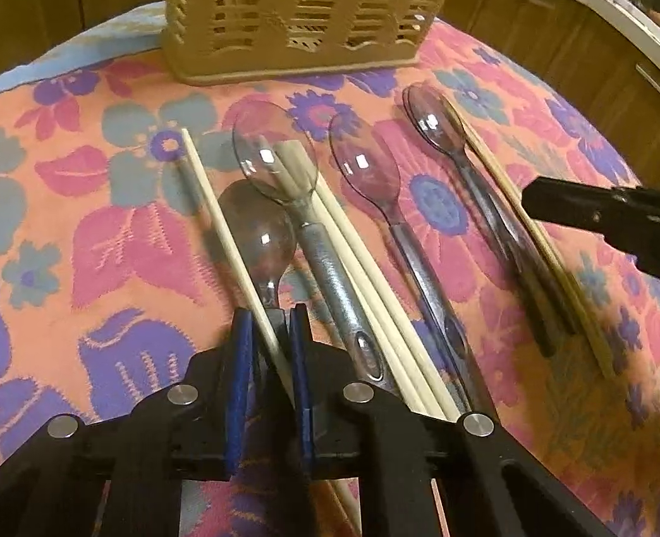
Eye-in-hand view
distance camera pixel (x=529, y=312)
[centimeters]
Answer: 17.4 cm.
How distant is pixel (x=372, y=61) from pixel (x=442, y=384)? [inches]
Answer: 8.2 in.
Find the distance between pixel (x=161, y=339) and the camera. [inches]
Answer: 4.8 in.
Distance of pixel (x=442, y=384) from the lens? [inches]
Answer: 5.6 in.
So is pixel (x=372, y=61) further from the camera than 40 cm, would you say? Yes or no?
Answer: No.
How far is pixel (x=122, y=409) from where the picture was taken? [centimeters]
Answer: 10.7 cm.
